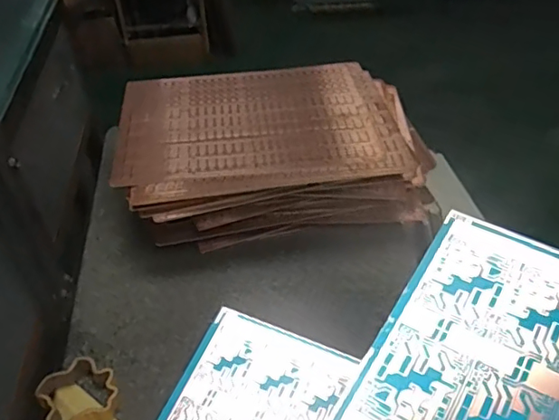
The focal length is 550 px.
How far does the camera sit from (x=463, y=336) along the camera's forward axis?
14.12 inches

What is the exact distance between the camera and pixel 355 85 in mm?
775

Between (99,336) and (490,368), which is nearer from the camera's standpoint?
(490,368)

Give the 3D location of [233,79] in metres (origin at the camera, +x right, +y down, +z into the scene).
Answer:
(-0.066, -0.190, 0.796)

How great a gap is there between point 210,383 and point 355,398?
247 millimetres

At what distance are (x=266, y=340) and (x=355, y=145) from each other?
26.0cm

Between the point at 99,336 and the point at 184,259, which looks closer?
the point at 99,336

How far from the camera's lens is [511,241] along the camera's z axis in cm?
39.7

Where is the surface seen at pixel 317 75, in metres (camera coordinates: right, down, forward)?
(0.056, -0.196, 0.800)

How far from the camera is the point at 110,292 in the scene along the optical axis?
655 mm

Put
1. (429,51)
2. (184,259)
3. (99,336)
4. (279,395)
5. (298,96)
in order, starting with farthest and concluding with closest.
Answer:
1. (429,51)
2. (298,96)
3. (184,259)
4. (99,336)
5. (279,395)

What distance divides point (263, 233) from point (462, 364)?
39.2cm

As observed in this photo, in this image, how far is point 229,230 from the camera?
2.245ft

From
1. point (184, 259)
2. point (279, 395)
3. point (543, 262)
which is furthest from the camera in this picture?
point (184, 259)

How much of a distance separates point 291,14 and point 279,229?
5.947 ft

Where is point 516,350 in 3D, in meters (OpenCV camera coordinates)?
(0.151, 0.089, 0.348)

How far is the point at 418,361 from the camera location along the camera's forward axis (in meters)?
0.35

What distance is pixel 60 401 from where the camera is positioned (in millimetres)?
554

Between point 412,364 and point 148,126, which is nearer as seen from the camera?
point 412,364

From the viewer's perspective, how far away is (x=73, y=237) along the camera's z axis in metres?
0.66

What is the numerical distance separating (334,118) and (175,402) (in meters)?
0.40

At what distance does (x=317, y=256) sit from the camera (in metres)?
0.69

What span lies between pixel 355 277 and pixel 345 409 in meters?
0.33
